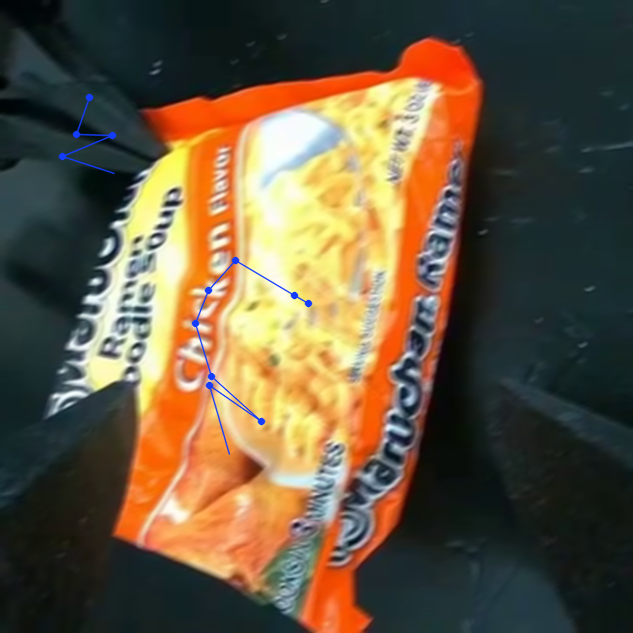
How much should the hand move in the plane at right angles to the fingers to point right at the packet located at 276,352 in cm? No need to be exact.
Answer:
Left: 1 cm / up: 0 cm
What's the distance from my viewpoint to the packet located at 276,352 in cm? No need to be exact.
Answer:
Approximately 13 cm
